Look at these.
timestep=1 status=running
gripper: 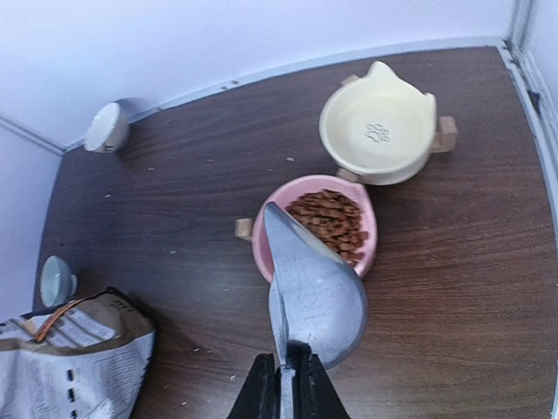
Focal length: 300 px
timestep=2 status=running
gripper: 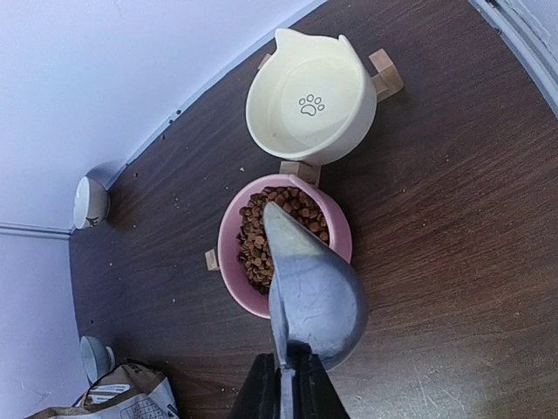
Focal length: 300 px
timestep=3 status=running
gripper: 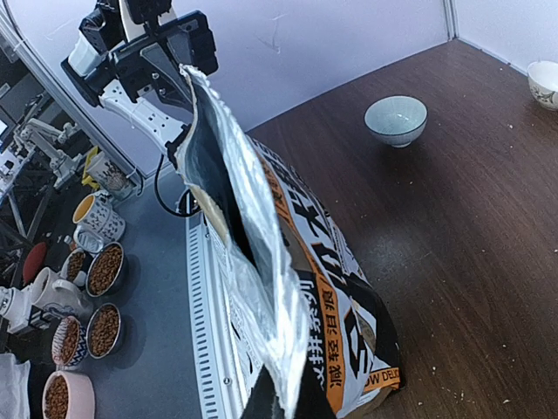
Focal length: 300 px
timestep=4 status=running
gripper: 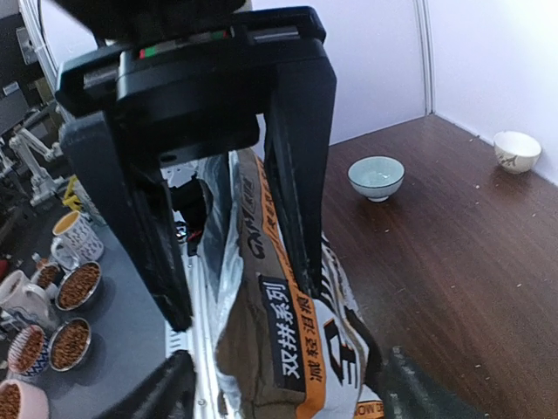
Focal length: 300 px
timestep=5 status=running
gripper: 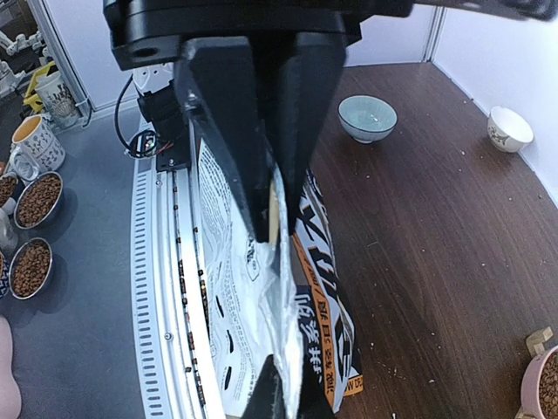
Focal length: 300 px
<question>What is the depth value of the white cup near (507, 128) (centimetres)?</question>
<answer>52.9</answer>
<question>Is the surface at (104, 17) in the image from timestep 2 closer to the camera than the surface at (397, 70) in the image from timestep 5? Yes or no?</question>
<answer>yes</answer>
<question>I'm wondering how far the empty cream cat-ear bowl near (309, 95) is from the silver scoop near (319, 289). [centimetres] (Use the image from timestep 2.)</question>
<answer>23.6</answer>
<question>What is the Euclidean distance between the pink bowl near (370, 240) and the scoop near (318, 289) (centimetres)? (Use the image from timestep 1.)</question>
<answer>18.0</answer>
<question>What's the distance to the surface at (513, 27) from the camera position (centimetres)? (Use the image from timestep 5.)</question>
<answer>45.3</answer>
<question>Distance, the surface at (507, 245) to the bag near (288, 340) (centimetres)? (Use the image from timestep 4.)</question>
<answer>47.1</answer>
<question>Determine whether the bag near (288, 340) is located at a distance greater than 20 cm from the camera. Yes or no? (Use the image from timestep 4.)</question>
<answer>no</answer>
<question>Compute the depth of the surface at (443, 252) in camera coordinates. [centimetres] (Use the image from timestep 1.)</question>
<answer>28.5</answer>
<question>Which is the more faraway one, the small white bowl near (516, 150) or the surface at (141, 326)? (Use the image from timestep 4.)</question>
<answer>small white bowl near (516, 150)</answer>
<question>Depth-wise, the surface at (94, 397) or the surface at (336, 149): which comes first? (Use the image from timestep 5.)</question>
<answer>surface at (94, 397)</answer>
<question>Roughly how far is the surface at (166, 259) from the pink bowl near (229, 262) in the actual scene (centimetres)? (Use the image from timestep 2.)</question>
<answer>19.7</answer>
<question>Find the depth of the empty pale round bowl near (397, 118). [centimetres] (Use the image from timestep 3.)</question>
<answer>49.7</answer>
